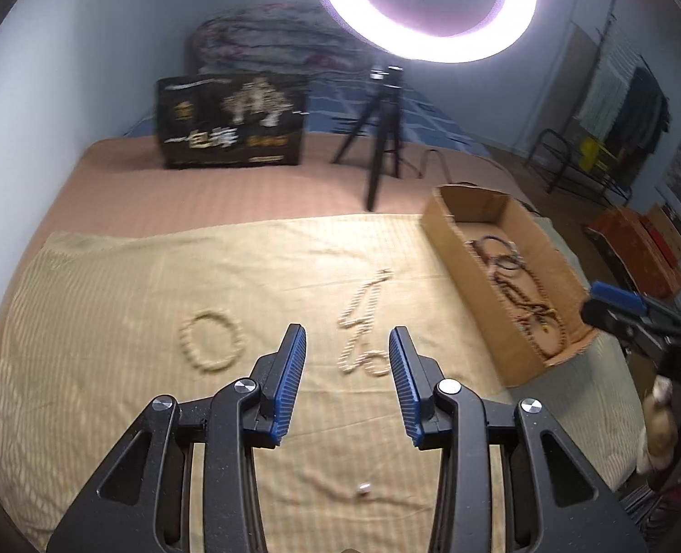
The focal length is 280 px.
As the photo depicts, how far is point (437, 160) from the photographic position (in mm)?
541

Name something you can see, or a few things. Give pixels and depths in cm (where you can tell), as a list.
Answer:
- pearl necklace (361,335)
- striped cloth (118,294): 22.5 cm
- box (464,266): 28.7 cm

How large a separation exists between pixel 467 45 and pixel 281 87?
0.261 meters

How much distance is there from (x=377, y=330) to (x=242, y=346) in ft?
0.414

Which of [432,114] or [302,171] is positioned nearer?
[302,171]

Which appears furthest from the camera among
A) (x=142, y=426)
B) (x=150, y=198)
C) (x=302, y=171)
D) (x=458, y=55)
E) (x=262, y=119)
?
(x=302, y=171)

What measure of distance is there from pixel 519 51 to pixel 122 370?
2276mm

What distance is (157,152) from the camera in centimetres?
38.7

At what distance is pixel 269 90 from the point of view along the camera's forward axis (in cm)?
32.5

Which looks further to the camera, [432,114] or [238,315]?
[432,114]

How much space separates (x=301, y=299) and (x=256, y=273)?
5.6cm

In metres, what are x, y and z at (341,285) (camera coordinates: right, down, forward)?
(0.001, 0.009, 0.291)

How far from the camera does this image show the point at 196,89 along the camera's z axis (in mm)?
295

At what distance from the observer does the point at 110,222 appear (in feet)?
0.914

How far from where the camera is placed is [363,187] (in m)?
0.420

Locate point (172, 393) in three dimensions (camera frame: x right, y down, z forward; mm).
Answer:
(-139, 99, 189)

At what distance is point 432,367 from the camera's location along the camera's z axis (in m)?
0.089

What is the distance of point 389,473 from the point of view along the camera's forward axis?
0.600 feet
